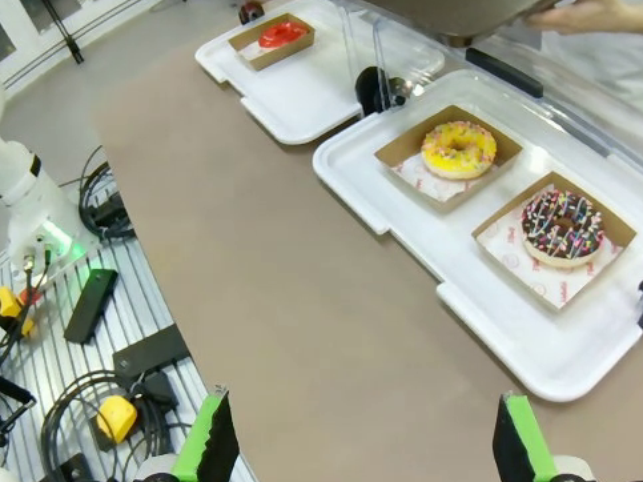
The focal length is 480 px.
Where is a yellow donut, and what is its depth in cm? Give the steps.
Position in the image: (457, 149)
Edge pixels: (422, 150), (495, 150)
Size in pixels = 495 − 422 = 73 px
Physical size ≈ 9.3 cm
Depth = focal length × physical size / size in pixels = 480 × 9.3 / 73 = 61.2 cm
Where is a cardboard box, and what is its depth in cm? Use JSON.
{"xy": [498, 235], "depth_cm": 51.0}
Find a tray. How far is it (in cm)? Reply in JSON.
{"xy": [561, 352], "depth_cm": 43.8}
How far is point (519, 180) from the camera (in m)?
0.566
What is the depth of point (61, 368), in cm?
74.7
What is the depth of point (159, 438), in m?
0.625
